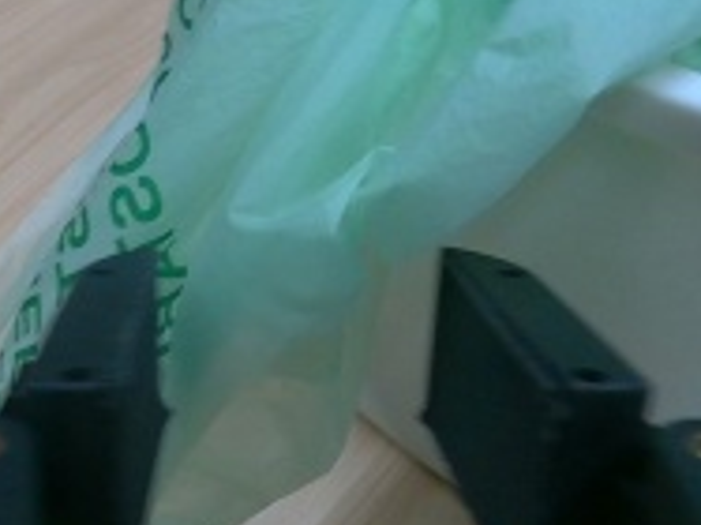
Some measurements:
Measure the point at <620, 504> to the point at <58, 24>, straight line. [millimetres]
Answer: 348 mm
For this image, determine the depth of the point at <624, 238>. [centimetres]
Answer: 13.7 cm
